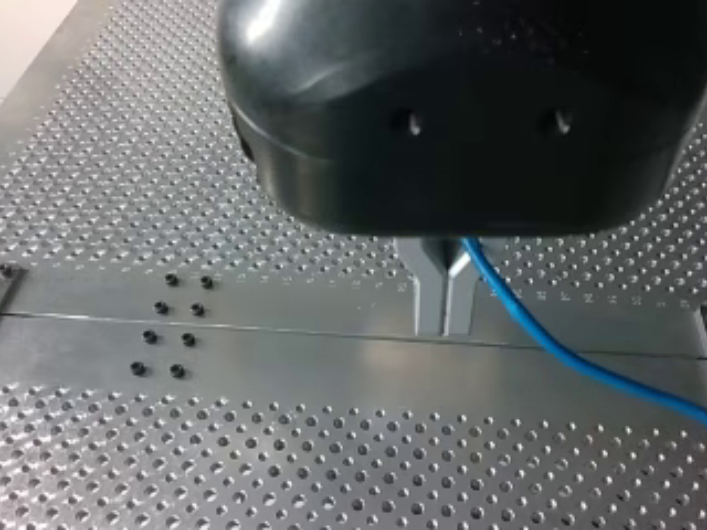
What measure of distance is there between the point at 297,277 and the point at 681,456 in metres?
0.33

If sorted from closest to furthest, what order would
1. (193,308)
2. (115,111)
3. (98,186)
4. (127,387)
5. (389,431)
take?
(389,431)
(127,387)
(193,308)
(98,186)
(115,111)

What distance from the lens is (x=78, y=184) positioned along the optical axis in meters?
0.67

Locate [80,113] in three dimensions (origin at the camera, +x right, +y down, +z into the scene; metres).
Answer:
(-0.293, -0.163, 0.752)

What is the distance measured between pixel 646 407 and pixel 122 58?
0.69m

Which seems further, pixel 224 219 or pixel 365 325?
pixel 224 219

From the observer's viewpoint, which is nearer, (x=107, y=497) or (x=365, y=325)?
(x=107, y=497)

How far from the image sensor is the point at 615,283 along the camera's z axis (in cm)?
57.1

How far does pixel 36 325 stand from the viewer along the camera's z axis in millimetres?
557

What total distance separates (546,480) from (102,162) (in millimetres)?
518

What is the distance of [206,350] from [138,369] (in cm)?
5.2

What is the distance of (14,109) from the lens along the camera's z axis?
75.8 centimetres

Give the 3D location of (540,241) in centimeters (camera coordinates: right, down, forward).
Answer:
(17.1, -2.1, 60.7)

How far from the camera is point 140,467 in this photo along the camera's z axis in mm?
471

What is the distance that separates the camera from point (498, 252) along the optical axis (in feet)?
1.96

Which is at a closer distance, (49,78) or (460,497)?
(460,497)

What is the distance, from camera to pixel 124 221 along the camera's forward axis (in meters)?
0.64

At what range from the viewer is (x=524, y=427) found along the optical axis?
48.1cm

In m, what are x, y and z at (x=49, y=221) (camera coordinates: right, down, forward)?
(-0.278, -0.039, 0.638)

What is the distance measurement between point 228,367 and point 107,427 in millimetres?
94

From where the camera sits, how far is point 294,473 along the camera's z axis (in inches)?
18.26

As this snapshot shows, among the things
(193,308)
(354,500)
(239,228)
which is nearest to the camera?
(354,500)

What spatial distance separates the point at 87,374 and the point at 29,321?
79 mm
